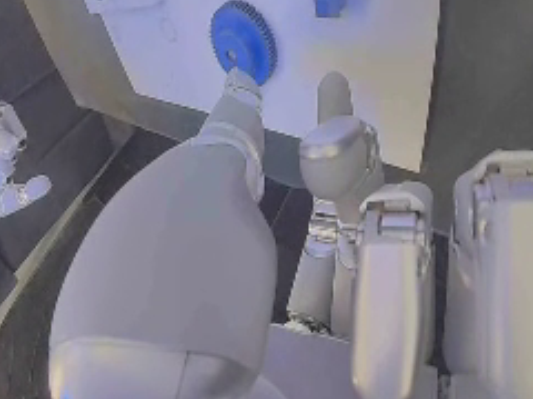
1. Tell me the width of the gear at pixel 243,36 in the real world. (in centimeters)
5.7 cm.
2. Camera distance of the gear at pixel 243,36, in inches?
8.4 in.
